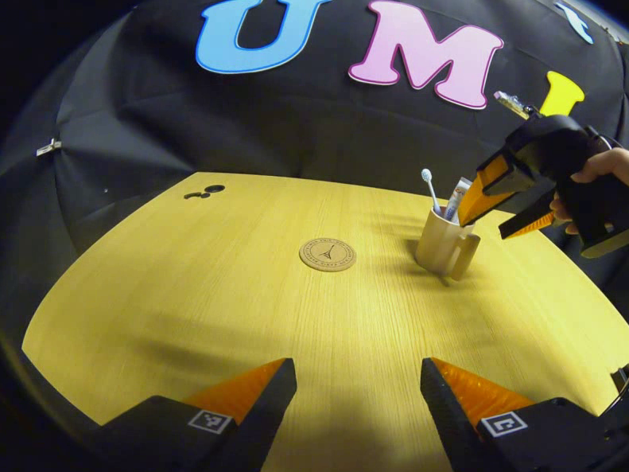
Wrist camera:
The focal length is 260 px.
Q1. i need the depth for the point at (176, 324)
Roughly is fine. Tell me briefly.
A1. Depth: 25cm.

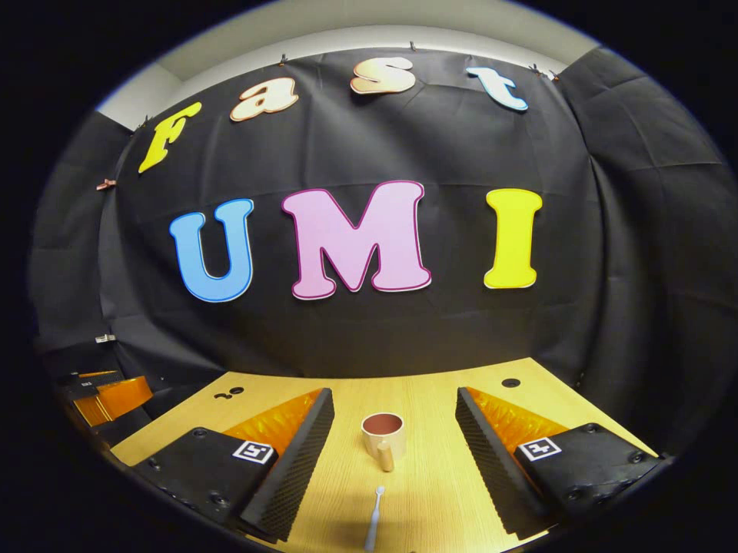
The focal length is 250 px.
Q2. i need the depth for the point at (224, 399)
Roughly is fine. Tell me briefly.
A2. Depth: 58cm.

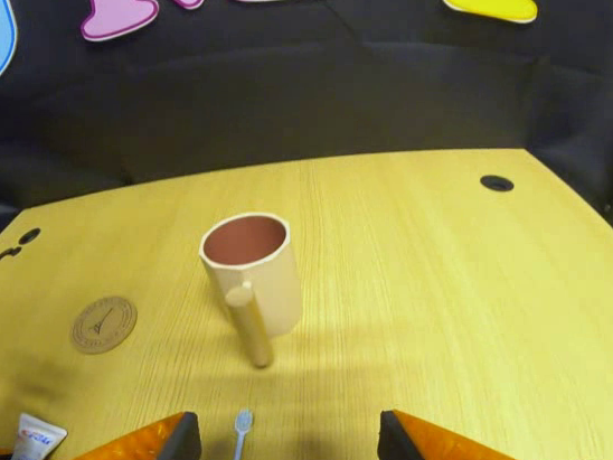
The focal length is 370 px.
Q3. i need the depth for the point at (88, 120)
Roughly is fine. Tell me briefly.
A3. Depth: 50cm.

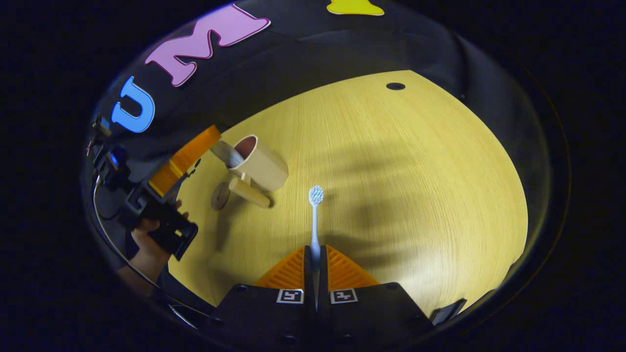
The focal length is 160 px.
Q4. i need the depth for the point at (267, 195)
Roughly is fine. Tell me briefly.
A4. Depth: 31cm.

